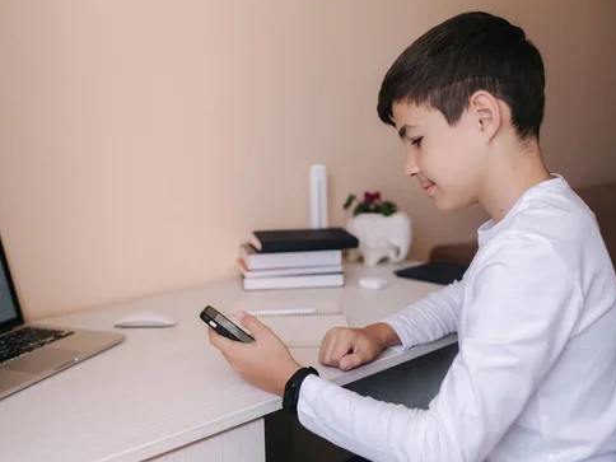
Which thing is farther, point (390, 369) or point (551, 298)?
point (390, 369)

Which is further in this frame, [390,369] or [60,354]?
[390,369]

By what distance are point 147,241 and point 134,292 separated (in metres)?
0.11

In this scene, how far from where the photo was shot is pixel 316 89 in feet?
5.61

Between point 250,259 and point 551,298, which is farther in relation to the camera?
point 250,259

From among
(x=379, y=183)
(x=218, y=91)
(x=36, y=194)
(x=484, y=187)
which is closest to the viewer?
(x=484, y=187)

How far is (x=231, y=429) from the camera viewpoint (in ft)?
3.01

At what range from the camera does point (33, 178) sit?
1281 mm

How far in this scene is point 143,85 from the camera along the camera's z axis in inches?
55.5

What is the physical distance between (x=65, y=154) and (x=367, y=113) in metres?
0.81

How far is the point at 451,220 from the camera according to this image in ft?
7.03

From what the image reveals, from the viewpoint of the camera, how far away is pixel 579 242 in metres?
0.83

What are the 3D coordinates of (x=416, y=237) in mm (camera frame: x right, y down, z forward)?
(314, 18, 2030)

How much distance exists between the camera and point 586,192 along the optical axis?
2.36 m

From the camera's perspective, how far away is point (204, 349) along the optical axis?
3.75ft

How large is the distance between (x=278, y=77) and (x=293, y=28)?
0.12m

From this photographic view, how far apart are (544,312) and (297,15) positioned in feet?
3.58

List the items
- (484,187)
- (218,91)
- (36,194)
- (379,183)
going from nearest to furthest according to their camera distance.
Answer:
(484,187) < (36,194) < (218,91) < (379,183)

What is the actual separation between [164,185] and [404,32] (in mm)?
812

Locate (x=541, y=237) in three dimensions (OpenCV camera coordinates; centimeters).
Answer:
(27, 1, 81)

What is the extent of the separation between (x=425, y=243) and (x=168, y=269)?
0.85 m

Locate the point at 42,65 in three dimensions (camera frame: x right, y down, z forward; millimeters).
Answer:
(-489, -305, 1265)

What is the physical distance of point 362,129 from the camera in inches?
71.8
